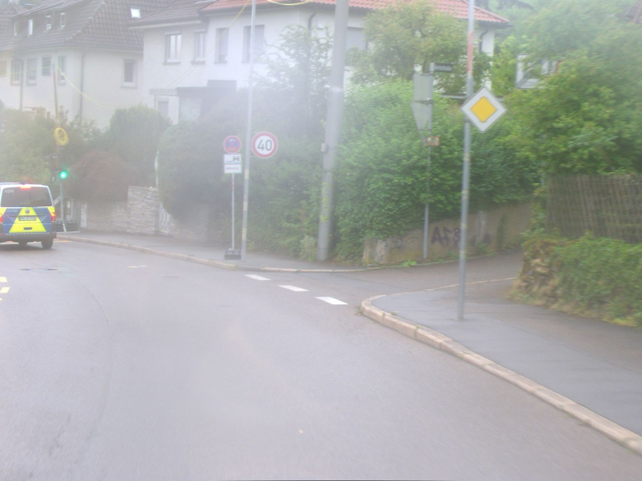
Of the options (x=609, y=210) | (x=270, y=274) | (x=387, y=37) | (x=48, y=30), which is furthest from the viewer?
(x=48, y=30)

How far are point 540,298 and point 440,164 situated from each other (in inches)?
382

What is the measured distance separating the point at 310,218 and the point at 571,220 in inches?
595

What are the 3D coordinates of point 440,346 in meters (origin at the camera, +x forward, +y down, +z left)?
(14.91, 1.15, -1.30)

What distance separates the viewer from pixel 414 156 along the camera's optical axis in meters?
29.2

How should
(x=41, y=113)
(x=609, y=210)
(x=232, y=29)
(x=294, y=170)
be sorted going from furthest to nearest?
(x=41, y=113)
(x=232, y=29)
(x=294, y=170)
(x=609, y=210)

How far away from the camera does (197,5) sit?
59.1 m

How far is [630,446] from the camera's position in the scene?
879 cm

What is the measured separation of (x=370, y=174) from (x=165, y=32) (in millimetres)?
32845

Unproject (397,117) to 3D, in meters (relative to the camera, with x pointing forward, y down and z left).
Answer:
(30.21, -2.69, -1.67)

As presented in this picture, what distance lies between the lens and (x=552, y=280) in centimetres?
1985

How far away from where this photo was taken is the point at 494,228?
30.3 metres

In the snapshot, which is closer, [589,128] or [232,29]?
[589,128]

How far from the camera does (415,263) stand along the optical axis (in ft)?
95.0

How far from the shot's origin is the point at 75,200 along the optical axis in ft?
164

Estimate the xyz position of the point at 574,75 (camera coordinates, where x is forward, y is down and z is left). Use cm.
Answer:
(2284, -273, -421)

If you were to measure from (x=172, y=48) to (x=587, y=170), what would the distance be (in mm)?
41771

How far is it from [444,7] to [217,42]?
1365cm

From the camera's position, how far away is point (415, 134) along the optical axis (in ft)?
98.1

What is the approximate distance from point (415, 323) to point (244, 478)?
884 cm

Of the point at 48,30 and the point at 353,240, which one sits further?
the point at 48,30

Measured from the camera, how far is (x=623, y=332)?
51.4 ft

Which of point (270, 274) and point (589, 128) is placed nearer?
point (589, 128)
